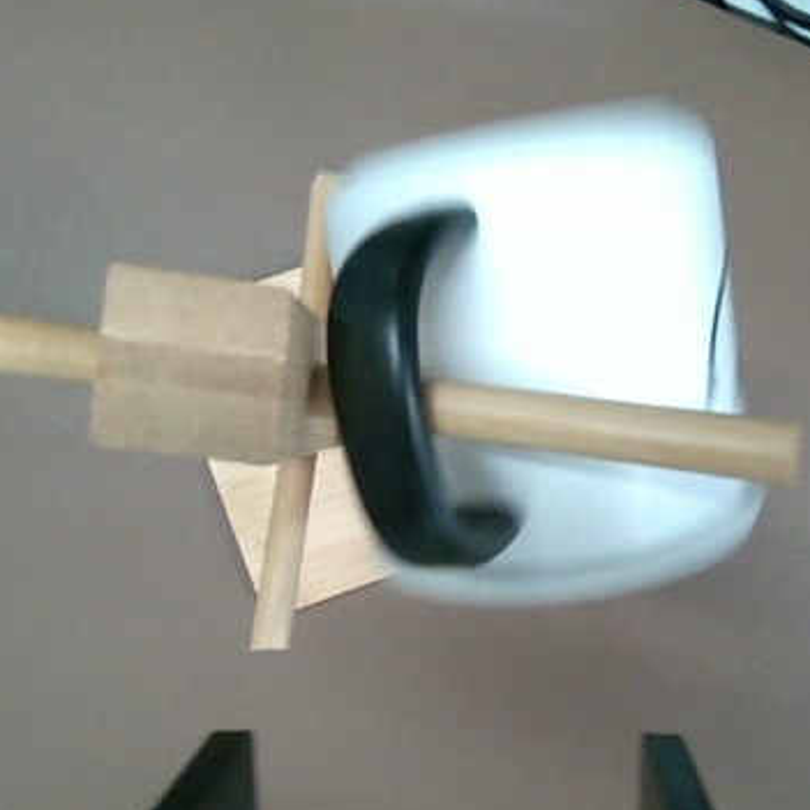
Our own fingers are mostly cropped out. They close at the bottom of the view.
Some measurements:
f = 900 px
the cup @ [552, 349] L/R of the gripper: right
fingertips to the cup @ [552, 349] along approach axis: 0.4 inches
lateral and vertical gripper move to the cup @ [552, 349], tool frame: right: 0.8 inches and up: 3.3 inches
